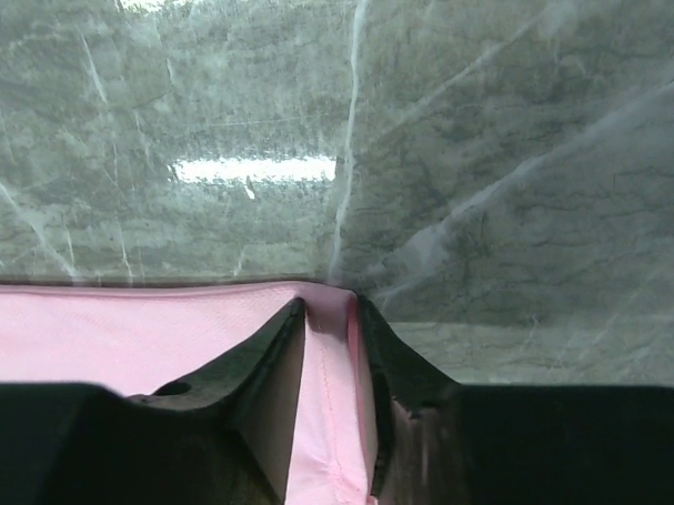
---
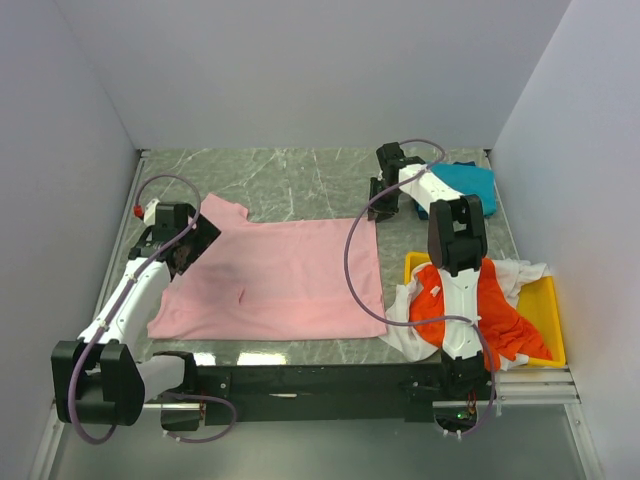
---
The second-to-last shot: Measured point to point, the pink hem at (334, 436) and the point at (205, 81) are 156 millimetres apart.
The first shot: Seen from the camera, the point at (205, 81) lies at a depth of 118 millimetres.
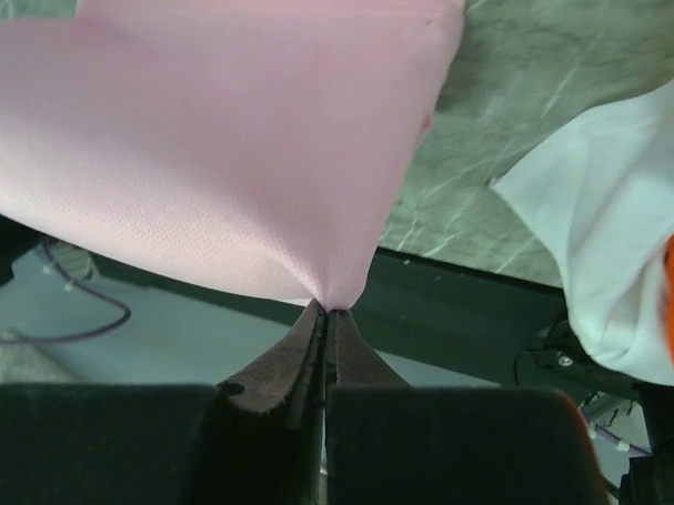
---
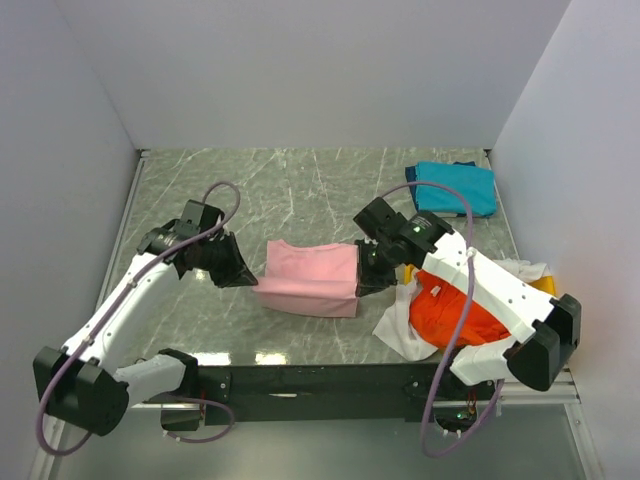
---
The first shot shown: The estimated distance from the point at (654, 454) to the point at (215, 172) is 125 millimetres.
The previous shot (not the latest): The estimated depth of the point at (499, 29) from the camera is 225 millimetres.
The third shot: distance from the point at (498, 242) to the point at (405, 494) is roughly 296 millimetres
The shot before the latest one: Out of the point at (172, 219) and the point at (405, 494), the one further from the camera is the point at (172, 219).
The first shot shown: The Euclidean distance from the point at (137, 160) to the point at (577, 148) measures 126 millimetres.
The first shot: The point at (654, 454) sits 30 millimetres from the camera.
